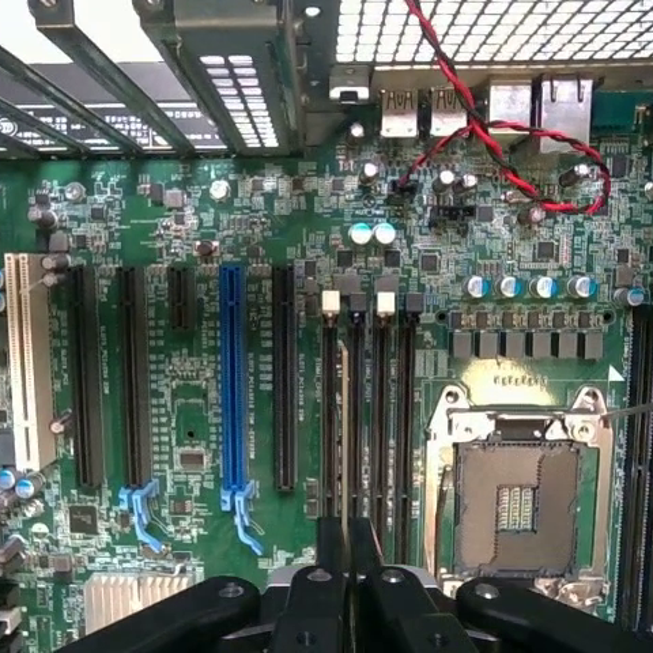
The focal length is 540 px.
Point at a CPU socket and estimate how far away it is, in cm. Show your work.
Pixel: (523, 497)
Edge pixels: (424, 493), (611, 498)
Span in pixels = √((611 − 424)² + (498 − 493)²) = 187 px
Real span ≈ 7.8 cm
Depth = focal length × real span / span in pixels = 540 × 7.8 / 187 = 22.5 cm
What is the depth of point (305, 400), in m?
0.220
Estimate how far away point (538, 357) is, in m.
0.210
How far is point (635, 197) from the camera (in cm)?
21.0
